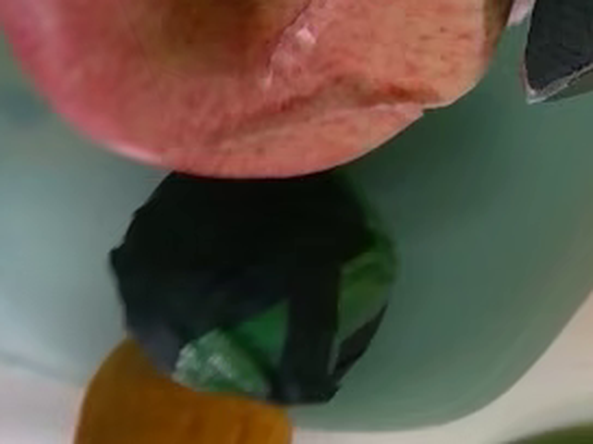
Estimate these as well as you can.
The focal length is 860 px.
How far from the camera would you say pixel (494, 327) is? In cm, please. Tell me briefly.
Around 26.9cm.
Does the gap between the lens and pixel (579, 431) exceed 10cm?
yes
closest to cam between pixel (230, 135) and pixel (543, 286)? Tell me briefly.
Pixel (230, 135), it seems.
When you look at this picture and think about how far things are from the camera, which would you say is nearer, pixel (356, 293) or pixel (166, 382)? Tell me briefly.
Looks like pixel (356, 293).
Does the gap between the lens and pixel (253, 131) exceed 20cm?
no
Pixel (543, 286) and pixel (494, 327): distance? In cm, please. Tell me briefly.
Just about 2.8cm.
